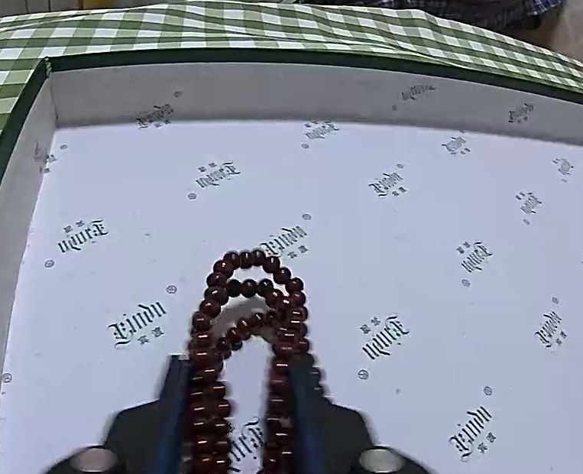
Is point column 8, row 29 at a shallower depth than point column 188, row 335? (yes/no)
no
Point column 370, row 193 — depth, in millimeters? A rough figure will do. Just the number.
192
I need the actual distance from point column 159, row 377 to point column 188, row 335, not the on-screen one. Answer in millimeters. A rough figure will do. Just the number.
16
